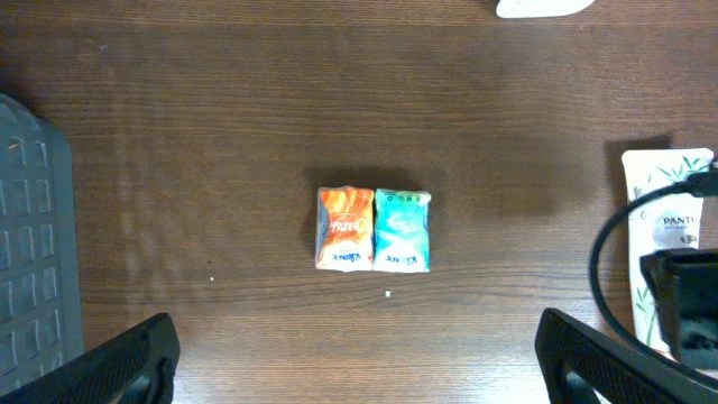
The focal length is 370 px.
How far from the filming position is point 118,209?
347 mm

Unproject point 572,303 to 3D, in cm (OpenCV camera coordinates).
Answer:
(21.8, 10.3, 37.0)

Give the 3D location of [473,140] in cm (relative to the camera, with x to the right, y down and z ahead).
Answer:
(11.2, -6.1, 35.8)

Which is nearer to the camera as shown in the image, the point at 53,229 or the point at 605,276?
the point at 53,229

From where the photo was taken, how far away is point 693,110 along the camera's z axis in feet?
1.198

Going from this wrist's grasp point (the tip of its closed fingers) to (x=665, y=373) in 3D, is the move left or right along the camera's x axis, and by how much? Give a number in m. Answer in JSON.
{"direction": "right", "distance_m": 0.054}

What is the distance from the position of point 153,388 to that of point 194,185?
29.3 cm

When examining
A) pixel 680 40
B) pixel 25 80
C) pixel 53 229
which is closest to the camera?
pixel 53 229

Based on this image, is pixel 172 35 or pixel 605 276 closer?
pixel 172 35

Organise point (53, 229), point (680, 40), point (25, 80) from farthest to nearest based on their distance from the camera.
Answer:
point (680, 40)
point (25, 80)
point (53, 229)

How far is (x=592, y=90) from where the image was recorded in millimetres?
360

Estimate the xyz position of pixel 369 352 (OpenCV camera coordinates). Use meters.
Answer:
(0.009, 0.150, 0.364)

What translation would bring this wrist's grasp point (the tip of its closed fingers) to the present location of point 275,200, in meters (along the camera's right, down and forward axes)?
(-0.081, -0.036, 0.258)

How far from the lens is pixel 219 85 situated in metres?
0.346

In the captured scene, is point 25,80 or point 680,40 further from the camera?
point 680,40

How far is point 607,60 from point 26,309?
1.818 ft

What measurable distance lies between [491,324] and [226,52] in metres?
0.374

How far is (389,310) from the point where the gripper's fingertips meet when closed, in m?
0.279

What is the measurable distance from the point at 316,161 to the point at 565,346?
0.293 m

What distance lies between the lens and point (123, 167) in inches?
13.61

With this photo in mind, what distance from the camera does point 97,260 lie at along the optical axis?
0.348 meters

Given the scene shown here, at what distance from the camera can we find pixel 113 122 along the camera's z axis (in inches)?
13.51

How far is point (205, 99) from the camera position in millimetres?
346

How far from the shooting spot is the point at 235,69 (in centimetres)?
34.5

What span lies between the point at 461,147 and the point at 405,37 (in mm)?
119

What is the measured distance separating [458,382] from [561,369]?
0.322 meters

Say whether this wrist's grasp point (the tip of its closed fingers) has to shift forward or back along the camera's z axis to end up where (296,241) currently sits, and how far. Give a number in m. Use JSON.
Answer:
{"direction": "forward", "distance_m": 0.261}
